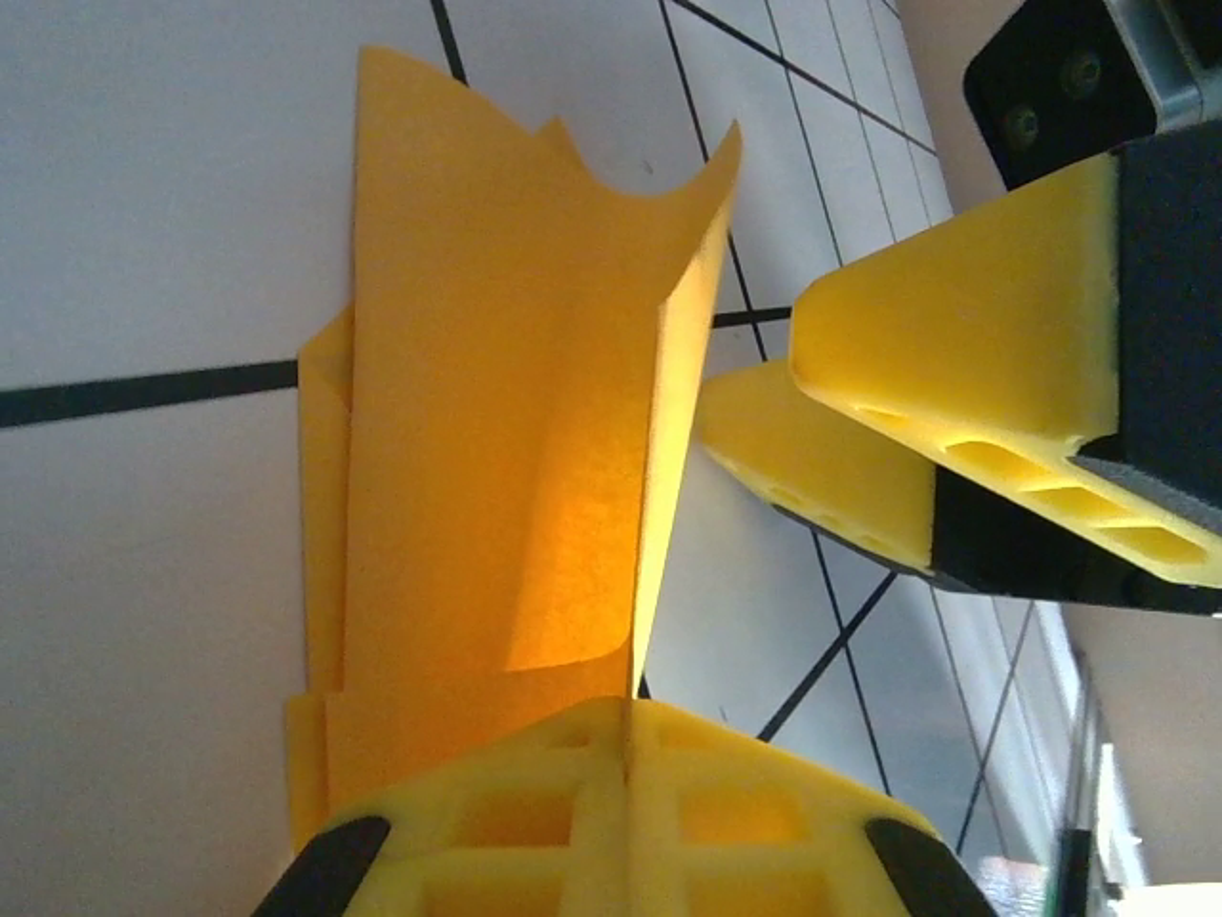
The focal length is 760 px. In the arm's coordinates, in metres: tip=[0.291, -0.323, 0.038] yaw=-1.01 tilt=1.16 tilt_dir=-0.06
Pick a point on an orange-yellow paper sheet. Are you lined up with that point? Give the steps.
Orange-yellow paper sheet: pixel (499, 396)
Spot straight below the gripper: (455, 742)
Offset right in the image ≈ 0.002 m
Offset up in the image ≈ 0.058 m
Image right, in the arm's axes = (cos(yaw), sin(yaw)) = (cos(-1.01), sin(-1.01)) = (0.532, -0.847)
Image up, in the arm's axes = (-sin(yaw), cos(yaw)) = (0.847, 0.532)
Move = offset right × image right + offset up × image up = 0.002 × (0.532, -0.847) + 0.058 × (0.847, 0.532) = (0.050, 0.029) m
New position = tip + move = (0.291, -0.323) + (0.050, 0.029) = (0.341, -0.294) m
Distance to move = √(0.050² + 0.029²) = 0.058 m
Lined up (within 0.02 m)? 0.058 ≥ 0.02, so no
